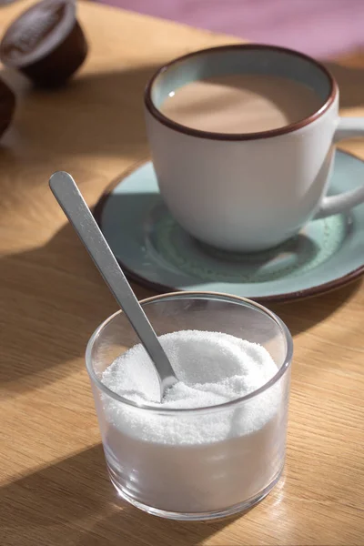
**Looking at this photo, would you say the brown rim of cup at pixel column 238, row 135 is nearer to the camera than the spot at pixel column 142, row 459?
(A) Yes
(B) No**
(B) No

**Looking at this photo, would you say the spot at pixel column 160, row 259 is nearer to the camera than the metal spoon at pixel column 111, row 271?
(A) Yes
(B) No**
(B) No

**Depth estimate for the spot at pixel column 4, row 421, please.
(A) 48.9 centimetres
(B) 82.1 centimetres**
(A) 48.9 centimetres

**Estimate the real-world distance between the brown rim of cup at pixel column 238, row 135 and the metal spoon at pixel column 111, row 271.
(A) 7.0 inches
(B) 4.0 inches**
(B) 4.0 inches

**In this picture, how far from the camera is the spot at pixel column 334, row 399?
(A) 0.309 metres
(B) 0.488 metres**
(B) 0.488 metres

